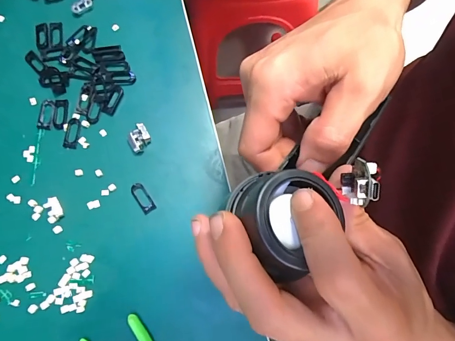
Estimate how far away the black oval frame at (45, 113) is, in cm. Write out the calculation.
Edge pixels: (48, 100), (43, 129)
Actual span ≈ 2.8 cm
Apparent span = sqrt((48 - 43)^2 + (129 - 100)^2) = 29 px
Focal length ≈ 320 px
Depth = focal length * actual span / apparent span = 320 * 2.8 / 29 = 30.9 cm
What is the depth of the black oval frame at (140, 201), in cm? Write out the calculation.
Edge pixels: (133, 184), (151, 211)
Actual span ≈ 2.9 cm
Apparent span = sqrt((151 - 133)^2 + (211 - 184)^2) = 32 px
Depth = focal length * actual span / apparent span = 320 * 2.9 / 32 = 29.0 cm
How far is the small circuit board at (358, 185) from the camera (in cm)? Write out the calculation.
Edge pixels: (360, 157), (360, 206)
Actual span ≈ 2.5 cm
Apparent span = 206 - 157 = 49 px
Depth = focal length * actual span / apparent span = 320 * 2.5 / 49 = 16.3 cm
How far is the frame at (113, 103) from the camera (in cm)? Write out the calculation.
Edge pixels: (119, 86), (105, 113)
Actual span ≈ 2.9 cm
Apparent span = sqrt((119 - 105)^2 + (113 - 86)^2) = 30 px
Depth = focal length * actual span / apparent span = 320 * 2.9 / 30 = 30.9 cm
